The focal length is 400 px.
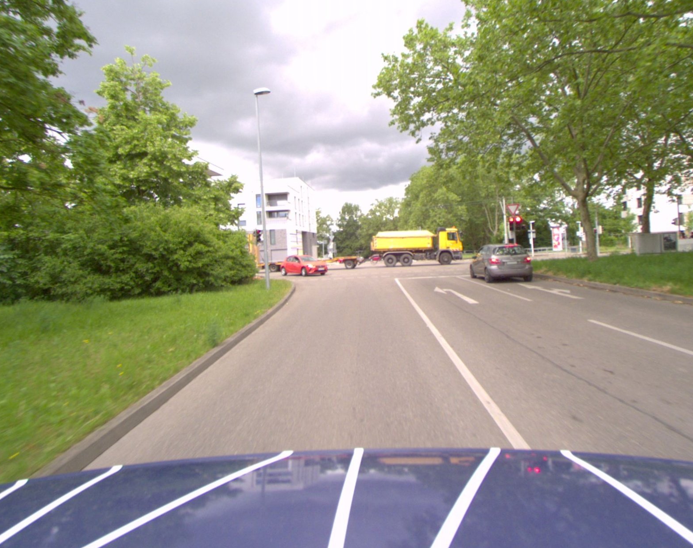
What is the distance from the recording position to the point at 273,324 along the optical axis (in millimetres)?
9542

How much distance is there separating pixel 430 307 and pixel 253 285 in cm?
1099

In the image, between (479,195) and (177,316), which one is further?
(479,195)

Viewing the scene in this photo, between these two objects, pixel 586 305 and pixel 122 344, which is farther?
pixel 586 305

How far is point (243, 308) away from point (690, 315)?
10.5 metres

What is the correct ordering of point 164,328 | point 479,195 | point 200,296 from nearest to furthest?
point 164,328 → point 200,296 → point 479,195

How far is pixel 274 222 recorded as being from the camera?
6719 centimetres

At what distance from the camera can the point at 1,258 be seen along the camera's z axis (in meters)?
14.3

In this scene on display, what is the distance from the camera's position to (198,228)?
1742 cm

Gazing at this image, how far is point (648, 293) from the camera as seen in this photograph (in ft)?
34.6

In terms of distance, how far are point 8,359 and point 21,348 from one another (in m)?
0.53

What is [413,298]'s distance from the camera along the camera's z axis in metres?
13.3

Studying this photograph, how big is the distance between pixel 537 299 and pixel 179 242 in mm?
12168

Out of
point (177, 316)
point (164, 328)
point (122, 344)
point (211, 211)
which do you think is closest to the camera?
point (122, 344)

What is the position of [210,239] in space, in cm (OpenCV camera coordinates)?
(-514, -135, 1548)

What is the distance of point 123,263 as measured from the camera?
15.1 metres

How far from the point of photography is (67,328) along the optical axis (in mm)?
8499

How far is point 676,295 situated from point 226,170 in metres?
79.4

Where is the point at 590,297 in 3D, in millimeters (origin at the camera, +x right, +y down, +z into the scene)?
(7107, 677, 11543)

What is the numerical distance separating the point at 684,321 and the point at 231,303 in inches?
433

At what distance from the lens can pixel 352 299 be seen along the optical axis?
13.8 m

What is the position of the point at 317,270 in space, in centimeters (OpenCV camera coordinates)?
(-189, -29, 2709)

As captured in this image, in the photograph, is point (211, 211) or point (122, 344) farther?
point (211, 211)
